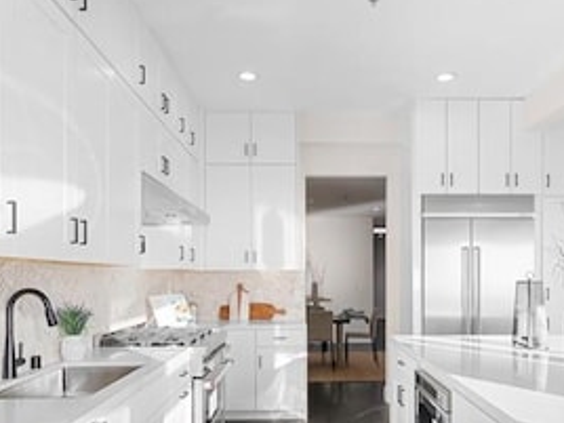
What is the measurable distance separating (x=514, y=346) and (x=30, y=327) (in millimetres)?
2543

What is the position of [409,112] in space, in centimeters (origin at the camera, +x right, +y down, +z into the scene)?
(124, -91, 486)

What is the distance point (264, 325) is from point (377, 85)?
7.52ft

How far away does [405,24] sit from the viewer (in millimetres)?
3228

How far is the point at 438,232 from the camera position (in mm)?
4375

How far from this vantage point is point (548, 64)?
3735mm

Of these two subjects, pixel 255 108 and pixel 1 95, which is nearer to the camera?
pixel 1 95

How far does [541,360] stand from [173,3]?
2763mm

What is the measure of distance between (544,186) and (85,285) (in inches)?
150

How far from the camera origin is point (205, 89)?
174 inches

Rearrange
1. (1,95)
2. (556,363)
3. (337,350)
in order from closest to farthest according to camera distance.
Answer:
(1,95)
(556,363)
(337,350)

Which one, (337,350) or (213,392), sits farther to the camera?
(337,350)

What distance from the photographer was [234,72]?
4.05m

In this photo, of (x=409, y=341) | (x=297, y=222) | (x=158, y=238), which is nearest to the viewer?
(x=409, y=341)

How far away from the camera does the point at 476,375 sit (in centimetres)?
195

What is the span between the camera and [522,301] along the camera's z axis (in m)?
2.78

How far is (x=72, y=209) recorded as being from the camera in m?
2.11

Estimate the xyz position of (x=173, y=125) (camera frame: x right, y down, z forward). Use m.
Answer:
(-0.78, -0.60, 3.85)

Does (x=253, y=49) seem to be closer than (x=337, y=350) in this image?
Yes

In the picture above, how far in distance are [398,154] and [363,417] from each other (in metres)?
2.74

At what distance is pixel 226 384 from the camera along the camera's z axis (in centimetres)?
431

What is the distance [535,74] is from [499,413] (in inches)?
129

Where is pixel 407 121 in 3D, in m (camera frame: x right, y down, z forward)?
(1.26, -0.86, 5.02)
